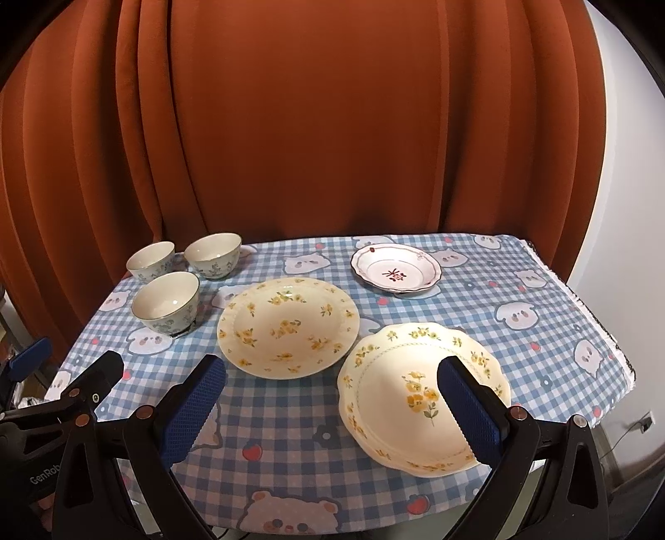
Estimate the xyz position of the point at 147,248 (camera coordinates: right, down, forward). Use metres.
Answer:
(-0.444, -0.090, 0.502)

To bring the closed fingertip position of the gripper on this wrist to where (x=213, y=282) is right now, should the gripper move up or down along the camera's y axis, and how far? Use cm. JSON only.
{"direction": "up", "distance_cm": 4.3}

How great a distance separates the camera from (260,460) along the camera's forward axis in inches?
8.79

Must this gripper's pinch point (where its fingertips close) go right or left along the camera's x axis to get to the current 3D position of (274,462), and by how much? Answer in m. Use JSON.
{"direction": "left", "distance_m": 0.061}

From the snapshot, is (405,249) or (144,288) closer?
(144,288)

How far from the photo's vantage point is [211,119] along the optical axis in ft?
1.39

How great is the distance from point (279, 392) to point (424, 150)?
56.5 cm

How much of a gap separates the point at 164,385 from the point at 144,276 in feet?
0.88

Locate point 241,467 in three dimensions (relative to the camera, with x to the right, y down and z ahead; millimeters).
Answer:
(-96, 198, 214)

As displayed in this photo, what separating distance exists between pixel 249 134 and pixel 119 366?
1.692 ft

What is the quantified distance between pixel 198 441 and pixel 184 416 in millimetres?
240

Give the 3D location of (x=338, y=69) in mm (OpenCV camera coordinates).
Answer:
(17, -440, 387)

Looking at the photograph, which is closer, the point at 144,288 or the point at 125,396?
the point at 125,396

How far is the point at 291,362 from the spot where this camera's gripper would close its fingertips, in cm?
18.5

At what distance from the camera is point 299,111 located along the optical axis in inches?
17.49

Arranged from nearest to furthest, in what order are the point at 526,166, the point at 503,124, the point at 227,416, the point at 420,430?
the point at 420,430
the point at 227,416
the point at 503,124
the point at 526,166

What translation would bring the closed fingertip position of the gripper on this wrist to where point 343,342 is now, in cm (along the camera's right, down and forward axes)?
(1.5, 3.7, 19.5)

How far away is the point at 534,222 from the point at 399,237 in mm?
459

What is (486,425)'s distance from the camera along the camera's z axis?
6.2 centimetres

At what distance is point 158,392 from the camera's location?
279 mm

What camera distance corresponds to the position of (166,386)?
0.29 m

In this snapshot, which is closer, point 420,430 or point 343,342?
point 420,430

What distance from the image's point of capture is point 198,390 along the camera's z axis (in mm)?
81

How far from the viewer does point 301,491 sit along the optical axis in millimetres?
197

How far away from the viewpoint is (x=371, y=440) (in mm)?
221

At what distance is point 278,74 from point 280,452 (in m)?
0.63

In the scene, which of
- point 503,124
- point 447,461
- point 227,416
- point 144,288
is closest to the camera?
point 447,461
